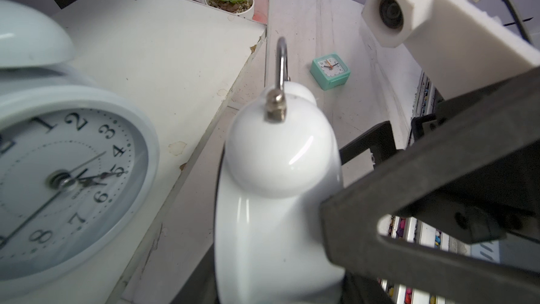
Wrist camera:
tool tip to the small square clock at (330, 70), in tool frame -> Approximately 9 cm to the right, 0 cm up and 36 cm forward.
